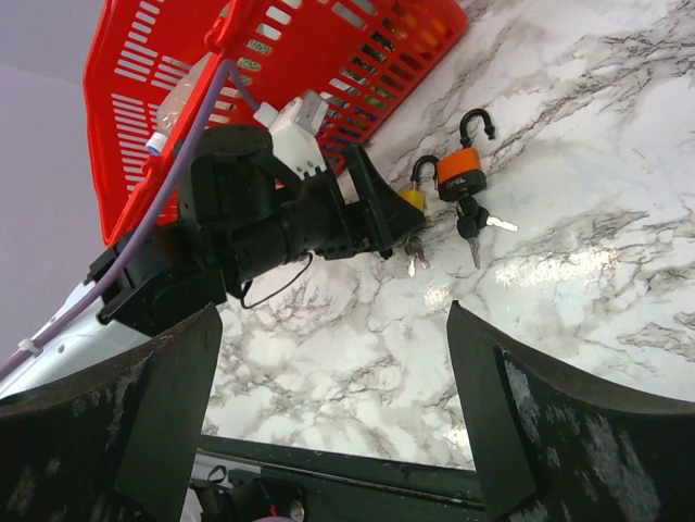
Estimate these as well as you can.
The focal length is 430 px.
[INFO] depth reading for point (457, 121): 0.449 metres.
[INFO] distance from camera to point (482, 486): 0.115 metres.
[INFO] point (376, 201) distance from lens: 0.383 metres.
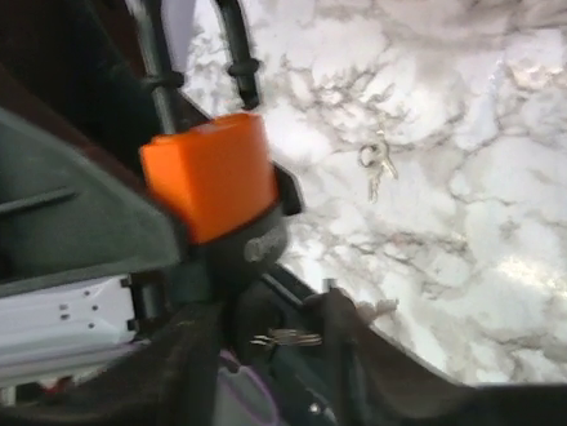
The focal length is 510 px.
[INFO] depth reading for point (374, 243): 0.457 metres.
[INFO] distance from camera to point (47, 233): 0.143 metres.
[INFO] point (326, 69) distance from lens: 0.510 metres.
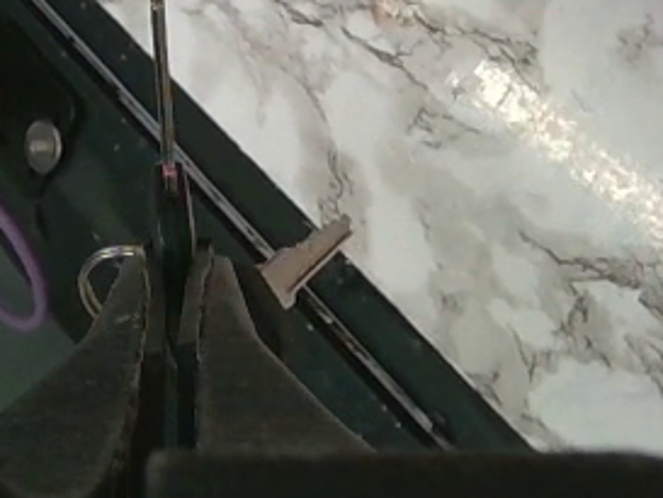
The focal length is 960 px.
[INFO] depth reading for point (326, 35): 0.403 metres.
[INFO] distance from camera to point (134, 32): 0.469 metres.
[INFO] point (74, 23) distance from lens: 0.500 metres.
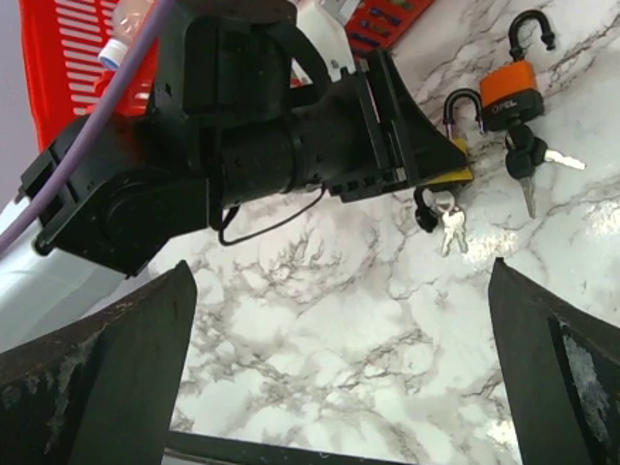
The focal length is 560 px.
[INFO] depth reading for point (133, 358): 0.116 metres.
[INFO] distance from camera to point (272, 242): 0.661 metres.
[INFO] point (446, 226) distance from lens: 0.472 metres.
